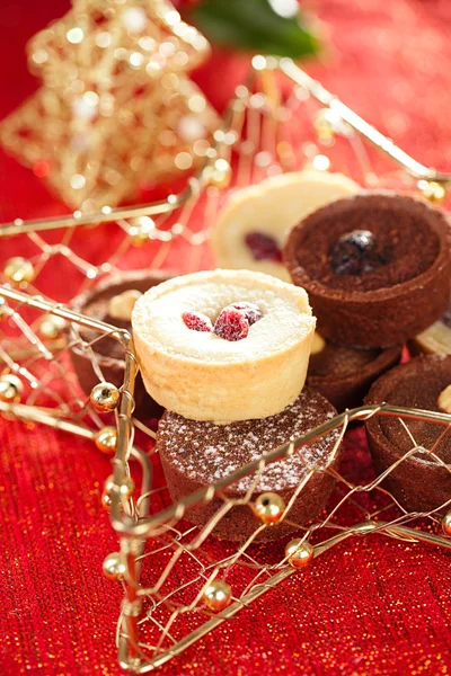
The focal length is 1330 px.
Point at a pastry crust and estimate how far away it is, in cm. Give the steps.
Position in the image: (218, 359)
Opposite edges: (136, 346), (308, 348)
Size in the image = √((308 − 136)² + (348 − 346)²) = 172 px
Physical size ≈ 4.9 cm
Depth = focal length × physical size / size in the image = 1330 × 4.9 / 172 = 37.9 cm
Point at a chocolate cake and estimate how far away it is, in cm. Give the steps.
Position in the image: (240, 448)
Opposite edges: (164, 469), (337, 457)
Size in the image = √((337 − 164)² + (469 − 457)²) = 173 px
Physical size ≈ 4.9 cm
Depth = focal length × physical size / size in the image = 1330 × 4.9 / 173 = 37.7 cm
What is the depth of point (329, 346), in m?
0.42
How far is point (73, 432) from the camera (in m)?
0.43
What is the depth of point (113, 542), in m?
0.39
